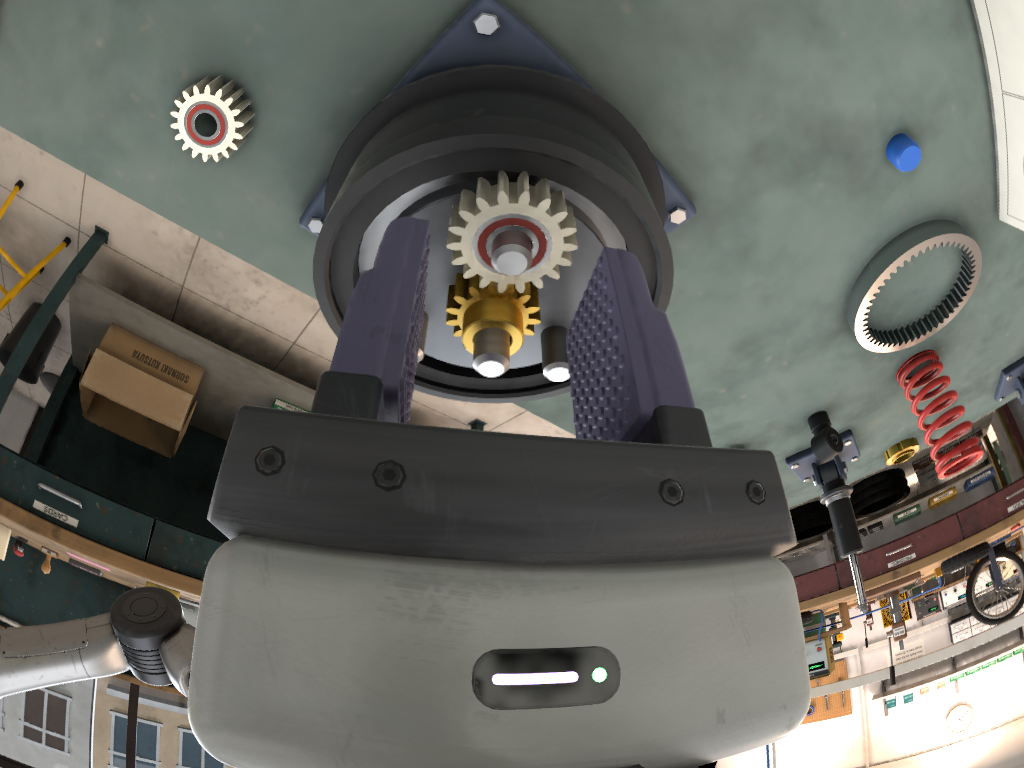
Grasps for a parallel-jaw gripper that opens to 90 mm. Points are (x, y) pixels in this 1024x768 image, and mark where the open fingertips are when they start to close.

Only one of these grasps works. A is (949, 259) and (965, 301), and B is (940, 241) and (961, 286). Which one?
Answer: A

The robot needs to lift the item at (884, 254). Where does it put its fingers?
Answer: [[949, 257], [980, 229]]

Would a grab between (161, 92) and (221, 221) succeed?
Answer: No

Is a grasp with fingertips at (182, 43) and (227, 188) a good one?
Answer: Yes

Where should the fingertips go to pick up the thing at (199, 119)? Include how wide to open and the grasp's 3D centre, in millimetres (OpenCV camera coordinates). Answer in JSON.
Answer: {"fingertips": [[178, 70], [253, 161]], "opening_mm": 60, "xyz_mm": [-133, -120, 154]}

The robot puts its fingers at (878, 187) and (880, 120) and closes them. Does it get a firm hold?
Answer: No

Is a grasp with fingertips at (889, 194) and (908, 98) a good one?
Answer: Yes

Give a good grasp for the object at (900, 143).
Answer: [[879, 176], [920, 121]]

